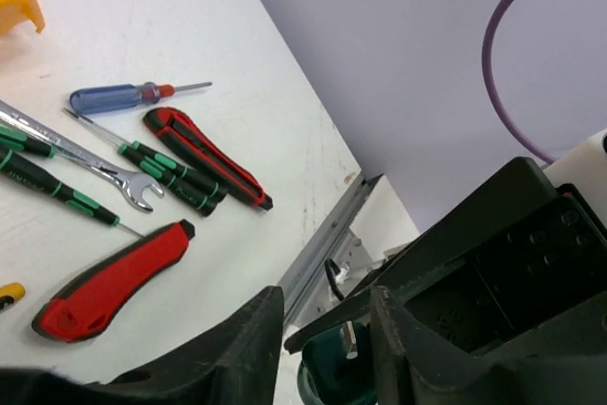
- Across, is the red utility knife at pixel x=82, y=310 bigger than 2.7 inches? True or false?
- False
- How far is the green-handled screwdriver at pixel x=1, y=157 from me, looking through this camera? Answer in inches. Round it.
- Roughly 11 inches
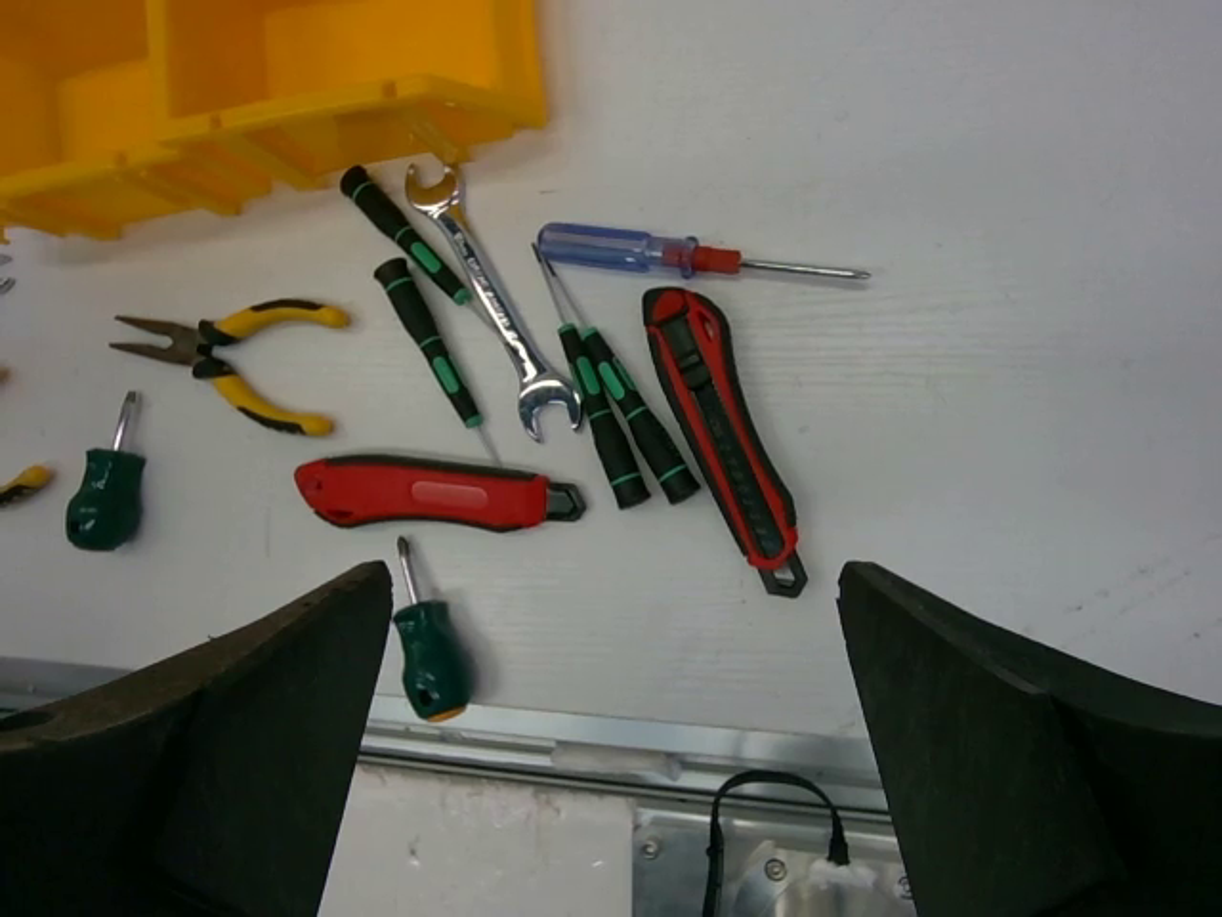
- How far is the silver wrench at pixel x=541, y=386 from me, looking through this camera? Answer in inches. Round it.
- Roughly 15 inches
